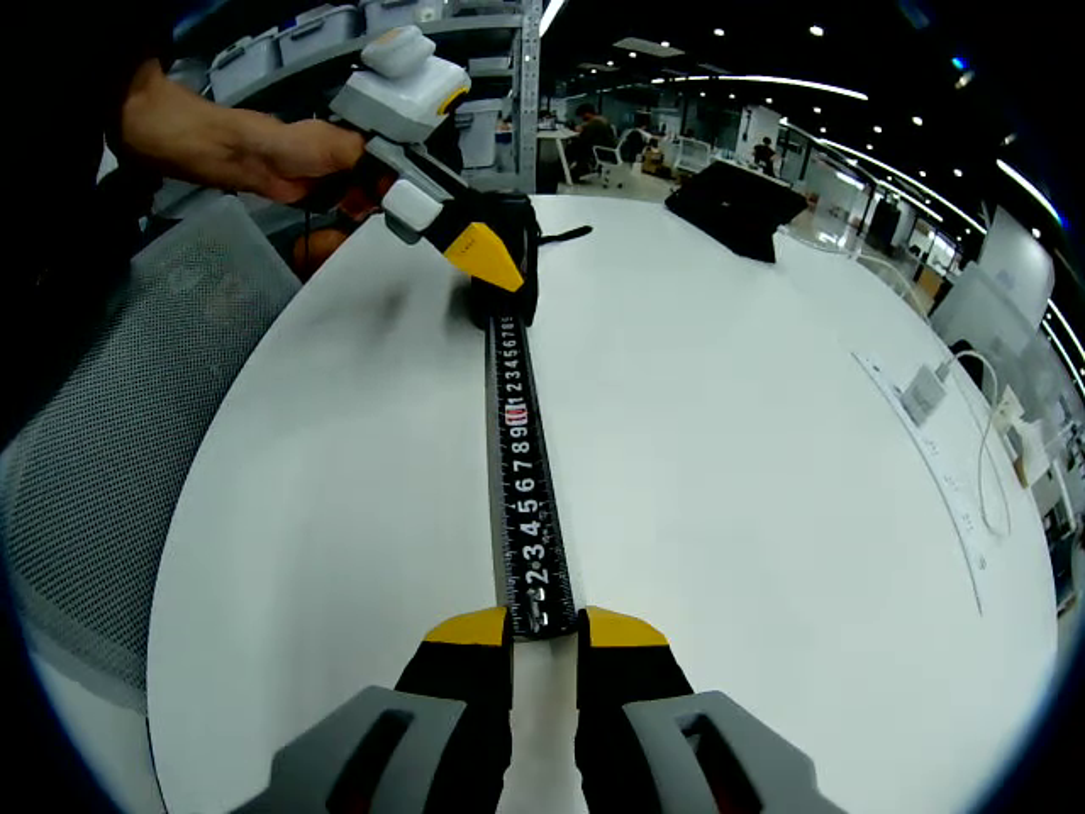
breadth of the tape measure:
24 millimeters
